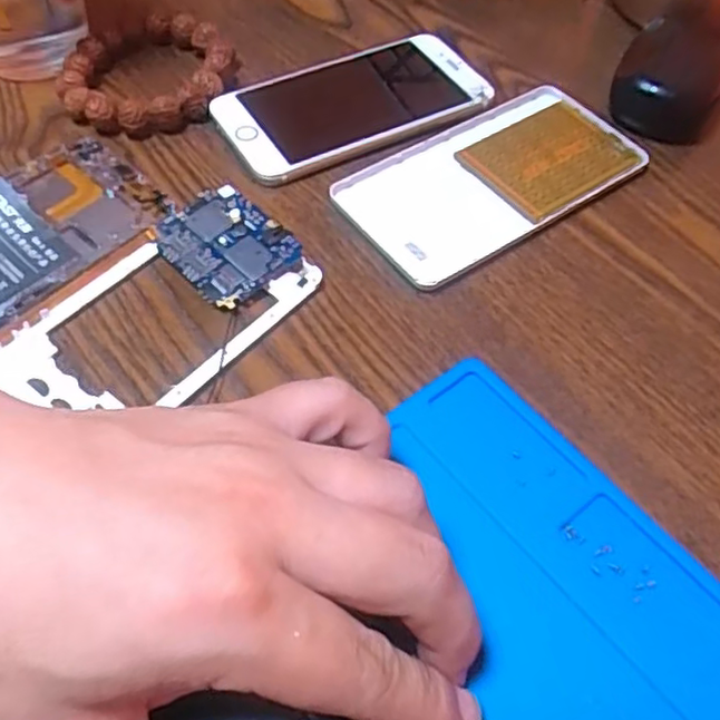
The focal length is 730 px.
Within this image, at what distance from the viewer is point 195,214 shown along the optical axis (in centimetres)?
31.1

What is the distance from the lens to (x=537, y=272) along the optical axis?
31.2 centimetres

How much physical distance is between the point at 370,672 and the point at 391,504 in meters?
0.042

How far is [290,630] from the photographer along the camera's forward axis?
0.163m

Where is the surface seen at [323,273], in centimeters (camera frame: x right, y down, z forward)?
(-1.5, -3.6, 30.2)

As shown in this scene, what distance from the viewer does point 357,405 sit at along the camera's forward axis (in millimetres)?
221

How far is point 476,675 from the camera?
0.218m

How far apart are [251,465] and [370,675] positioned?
0.058 metres

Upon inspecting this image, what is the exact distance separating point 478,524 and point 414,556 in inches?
2.86

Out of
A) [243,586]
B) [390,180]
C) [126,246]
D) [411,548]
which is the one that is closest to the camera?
[243,586]

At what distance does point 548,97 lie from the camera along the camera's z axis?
375 mm

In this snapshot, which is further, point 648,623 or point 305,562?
point 648,623

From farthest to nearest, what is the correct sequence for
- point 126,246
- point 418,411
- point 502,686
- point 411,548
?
point 126,246, point 418,411, point 502,686, point 411,548

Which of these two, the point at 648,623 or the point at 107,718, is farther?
the point at 648,623

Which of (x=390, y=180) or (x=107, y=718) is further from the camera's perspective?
(x=390, y=180)

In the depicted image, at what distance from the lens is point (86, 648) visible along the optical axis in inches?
6.11

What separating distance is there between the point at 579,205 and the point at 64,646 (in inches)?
10.88

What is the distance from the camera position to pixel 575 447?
0.870 feet

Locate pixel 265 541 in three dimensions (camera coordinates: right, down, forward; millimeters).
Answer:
(-22, 42, 169)

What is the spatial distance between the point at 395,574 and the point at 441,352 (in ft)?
0.408

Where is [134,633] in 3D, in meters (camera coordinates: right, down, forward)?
(-0.048, 0.058, 0.154)

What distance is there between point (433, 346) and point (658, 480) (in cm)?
9.6

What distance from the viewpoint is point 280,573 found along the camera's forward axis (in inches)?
6.63
